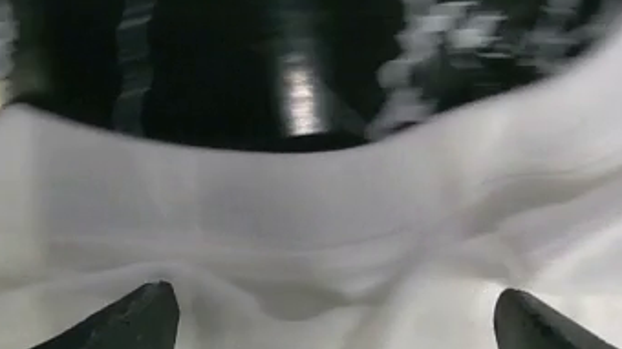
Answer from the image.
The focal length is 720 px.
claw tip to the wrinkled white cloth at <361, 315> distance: 1.3 centimeters.
